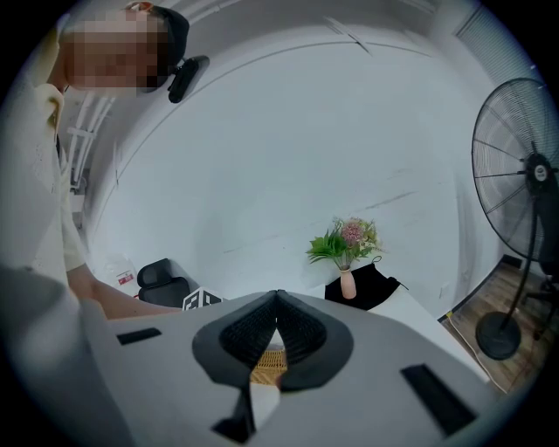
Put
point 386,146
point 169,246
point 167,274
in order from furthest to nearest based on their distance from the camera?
point 169,246 → point 167,274 → point 386,146

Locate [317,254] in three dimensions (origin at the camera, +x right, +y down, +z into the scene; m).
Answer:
(0.144, 0.114, 0.482)

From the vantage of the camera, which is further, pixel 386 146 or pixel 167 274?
pixel 167 274

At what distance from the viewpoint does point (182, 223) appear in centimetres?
68.2

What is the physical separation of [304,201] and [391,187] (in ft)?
1.345

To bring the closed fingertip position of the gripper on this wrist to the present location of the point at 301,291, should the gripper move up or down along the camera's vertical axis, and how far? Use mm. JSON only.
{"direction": "down", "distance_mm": 274}

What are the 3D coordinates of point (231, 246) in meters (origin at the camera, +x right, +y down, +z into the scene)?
(-0.245, 0.113, 0.641)

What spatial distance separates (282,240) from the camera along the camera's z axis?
59.3cm

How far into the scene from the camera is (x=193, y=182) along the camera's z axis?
63.7 centimetres

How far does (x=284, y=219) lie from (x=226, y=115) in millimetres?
635

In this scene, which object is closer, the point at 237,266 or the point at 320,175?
the point at 320,175

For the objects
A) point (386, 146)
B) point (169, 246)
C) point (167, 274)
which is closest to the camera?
point (386, 146)

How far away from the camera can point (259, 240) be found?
612 millimetres

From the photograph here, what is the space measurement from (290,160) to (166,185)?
785 mm

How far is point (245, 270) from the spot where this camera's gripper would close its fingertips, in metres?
0.589

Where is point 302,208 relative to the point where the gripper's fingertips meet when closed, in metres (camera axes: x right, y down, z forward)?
(0.107, -0.123, 0.454)

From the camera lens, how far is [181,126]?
0.609 metres

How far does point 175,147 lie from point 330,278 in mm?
1168

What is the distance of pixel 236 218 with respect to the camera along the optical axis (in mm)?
618

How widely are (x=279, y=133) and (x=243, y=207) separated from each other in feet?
1.264

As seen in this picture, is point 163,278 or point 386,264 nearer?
point 386,264

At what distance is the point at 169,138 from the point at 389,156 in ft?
4.208

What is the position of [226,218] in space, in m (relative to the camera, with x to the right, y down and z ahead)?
(-0.261, -0.028, 0.627)

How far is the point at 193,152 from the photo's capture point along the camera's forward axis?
0.616 meters

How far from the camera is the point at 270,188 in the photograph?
57.4 cm

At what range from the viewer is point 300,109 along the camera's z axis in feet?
1.640

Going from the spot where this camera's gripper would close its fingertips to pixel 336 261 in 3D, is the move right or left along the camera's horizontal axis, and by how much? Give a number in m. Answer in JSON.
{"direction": "right", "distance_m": 0.221}
